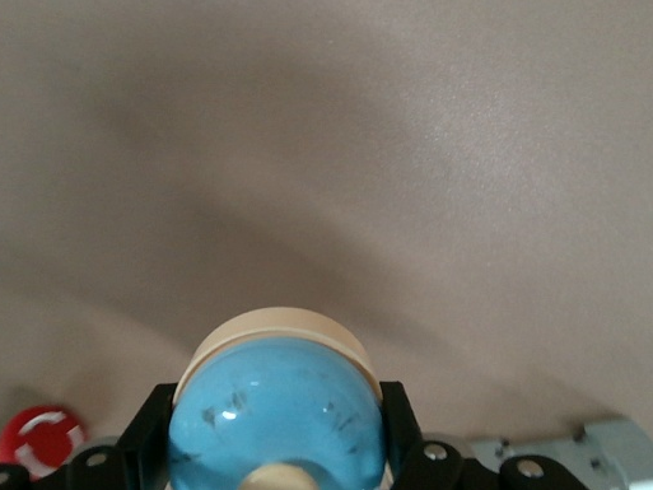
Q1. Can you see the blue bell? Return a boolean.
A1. true

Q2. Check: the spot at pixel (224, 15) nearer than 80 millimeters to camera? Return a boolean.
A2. false

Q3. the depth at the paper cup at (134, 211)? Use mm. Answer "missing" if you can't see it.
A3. missing

